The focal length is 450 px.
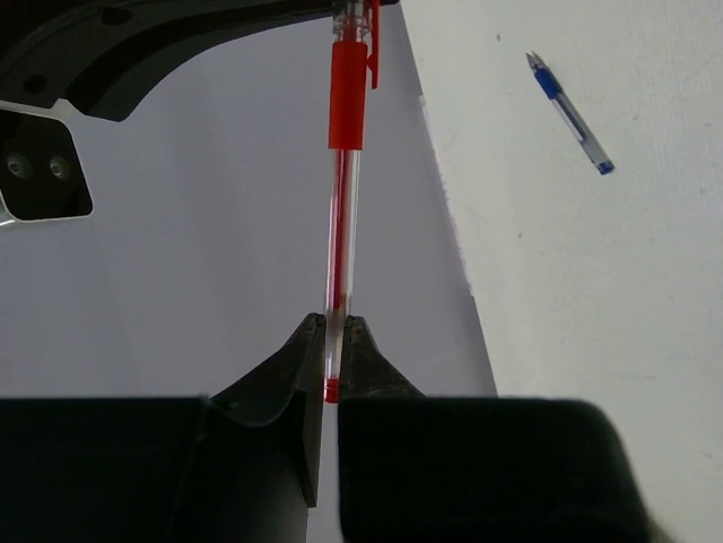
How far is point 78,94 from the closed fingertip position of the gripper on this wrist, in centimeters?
11.9

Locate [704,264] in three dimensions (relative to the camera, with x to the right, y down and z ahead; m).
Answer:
(0.233, -0.008, 0.290)

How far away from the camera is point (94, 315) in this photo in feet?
2.049

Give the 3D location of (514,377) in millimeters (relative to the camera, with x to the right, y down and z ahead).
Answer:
(223, 140, 609)

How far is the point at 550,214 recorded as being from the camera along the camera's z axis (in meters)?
0.435

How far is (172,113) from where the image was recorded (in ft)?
2.080

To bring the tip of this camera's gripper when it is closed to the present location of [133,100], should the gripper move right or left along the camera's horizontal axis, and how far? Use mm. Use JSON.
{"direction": "left", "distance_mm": 78}

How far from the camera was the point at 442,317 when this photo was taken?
0.693m

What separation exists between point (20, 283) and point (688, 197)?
0.759 m

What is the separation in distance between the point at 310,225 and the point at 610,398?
43.8 centimetres

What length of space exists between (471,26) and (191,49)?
425 mm

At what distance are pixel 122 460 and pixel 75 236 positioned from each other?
70.0cm

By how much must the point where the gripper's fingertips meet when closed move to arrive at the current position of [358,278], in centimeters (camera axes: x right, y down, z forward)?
(1.4, -1.2, 52.5)

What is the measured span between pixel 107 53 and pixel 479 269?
55.2cm

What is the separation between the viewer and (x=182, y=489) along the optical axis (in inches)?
1.63

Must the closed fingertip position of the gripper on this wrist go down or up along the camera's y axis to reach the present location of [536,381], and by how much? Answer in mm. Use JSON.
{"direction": "down", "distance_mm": 116}

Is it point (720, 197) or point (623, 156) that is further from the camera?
point (623, 156)

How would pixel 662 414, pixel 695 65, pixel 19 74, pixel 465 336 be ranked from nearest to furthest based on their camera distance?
pixel 19 74, pixel 695 65, pixel 662 414, pixel 465 336

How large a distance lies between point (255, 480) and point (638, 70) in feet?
1.179

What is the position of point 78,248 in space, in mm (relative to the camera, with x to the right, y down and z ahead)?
(-387, -39, 620)

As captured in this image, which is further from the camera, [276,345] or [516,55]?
[276,345]

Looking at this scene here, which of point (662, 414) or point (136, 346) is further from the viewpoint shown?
point (136, 346)

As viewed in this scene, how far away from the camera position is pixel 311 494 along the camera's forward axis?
0.114 m

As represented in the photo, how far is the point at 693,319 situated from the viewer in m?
0.310

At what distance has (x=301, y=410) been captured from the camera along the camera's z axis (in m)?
0.092

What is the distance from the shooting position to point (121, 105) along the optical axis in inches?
6.50

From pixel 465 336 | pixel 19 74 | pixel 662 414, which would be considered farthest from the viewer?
pixel 465 336
